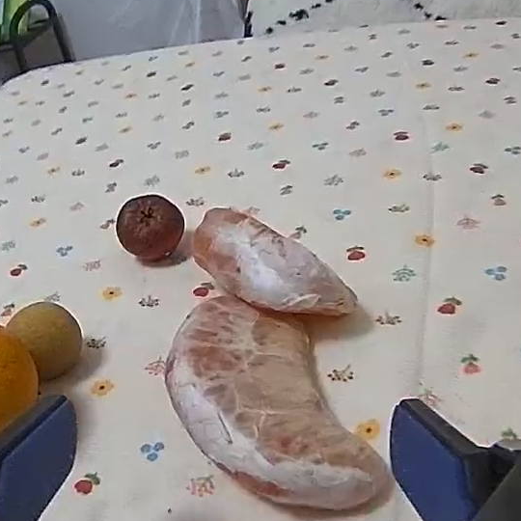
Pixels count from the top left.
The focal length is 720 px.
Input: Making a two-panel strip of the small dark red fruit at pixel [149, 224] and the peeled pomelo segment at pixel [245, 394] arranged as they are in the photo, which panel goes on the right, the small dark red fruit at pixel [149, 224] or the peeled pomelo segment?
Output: The peeled pomelo segment
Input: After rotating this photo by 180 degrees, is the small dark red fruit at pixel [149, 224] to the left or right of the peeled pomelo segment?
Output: Right
